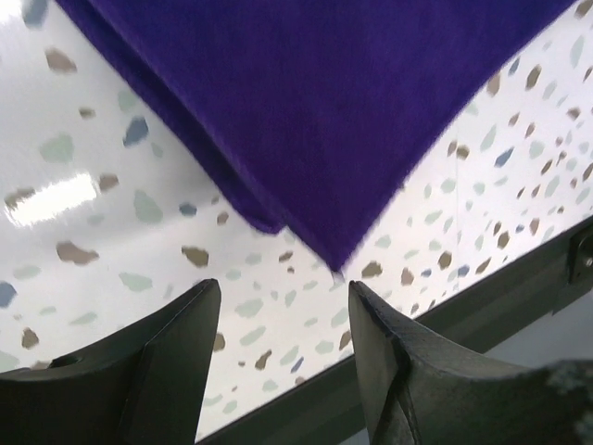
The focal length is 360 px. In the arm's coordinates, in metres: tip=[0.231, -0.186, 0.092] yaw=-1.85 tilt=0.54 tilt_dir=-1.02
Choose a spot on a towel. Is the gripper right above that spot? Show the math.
Towel: pixel (308, 104)
Where the gripper would land: (237, 213)
Gap right in the picture ≈ 0.041 m
Gap up in the picture ≈ 0.061 m
Picture right, in the arm's axes = (cos(yaw), sin(yaw)) = (cos(-1.85), sin(-1.85)) = (-0.276, -0.961)
Picture up, in the arm's axes = (-sin(yaw), cos(yaw)) = (0.961, -0.276)
Move = gap right × picture right + gap up × picture up = 0.041 × (-0.276, -0.961) + 0.061 × (0.961, -0.276) = (0.047, -0.056) m
Goal = tip + move = (0.231, -0.186) + (0.047, -0.056) = (0.278, -0.242) m
Length of the move = √(0.047² + (-0.056)²) = 0.073 m
Lined up (within 0.02 m)? 0.073 ≥ 0.02, so no
